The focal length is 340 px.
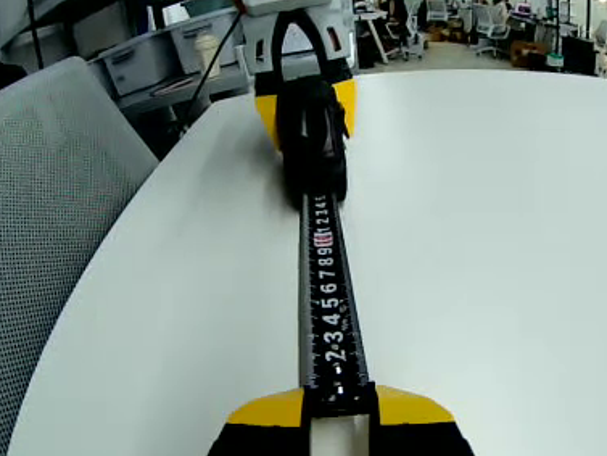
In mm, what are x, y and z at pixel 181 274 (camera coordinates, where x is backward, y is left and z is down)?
(-218, 83, 31)

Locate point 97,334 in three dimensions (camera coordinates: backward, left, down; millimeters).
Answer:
(-185, 136, 68)

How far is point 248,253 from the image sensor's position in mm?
223

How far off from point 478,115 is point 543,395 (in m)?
0.345

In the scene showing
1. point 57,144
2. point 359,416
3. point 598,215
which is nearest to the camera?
point 359,416

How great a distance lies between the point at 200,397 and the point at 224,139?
0.340 metres

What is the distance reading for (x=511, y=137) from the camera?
11.73 inches

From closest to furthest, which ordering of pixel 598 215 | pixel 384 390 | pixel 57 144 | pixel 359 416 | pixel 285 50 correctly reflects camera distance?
1. pixel 384 390
2. pixel 359 416
3. pixel 598 215
4. pixel 57 144
5. pixel 285 50

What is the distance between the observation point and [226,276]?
0.685 feet

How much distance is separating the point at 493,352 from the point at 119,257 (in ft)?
0.873

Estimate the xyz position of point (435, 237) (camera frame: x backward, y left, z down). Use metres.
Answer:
(-0.201, -0.082, 0.006)

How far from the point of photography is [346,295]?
16.2 cm

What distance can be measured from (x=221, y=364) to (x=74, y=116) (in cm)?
32.9

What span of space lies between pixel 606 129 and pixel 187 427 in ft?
1.697

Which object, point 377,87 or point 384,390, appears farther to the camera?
point 377,87

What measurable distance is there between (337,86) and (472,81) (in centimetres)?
35.5

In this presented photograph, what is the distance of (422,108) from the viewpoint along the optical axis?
39.4cm

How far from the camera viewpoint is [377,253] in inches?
7.87

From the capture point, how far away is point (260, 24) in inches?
10.37

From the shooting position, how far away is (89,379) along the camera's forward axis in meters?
0.157

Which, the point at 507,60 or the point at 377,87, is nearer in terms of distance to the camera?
the point at 377,87

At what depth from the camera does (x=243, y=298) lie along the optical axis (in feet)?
0.626

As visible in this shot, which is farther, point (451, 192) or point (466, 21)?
point (466, 21)
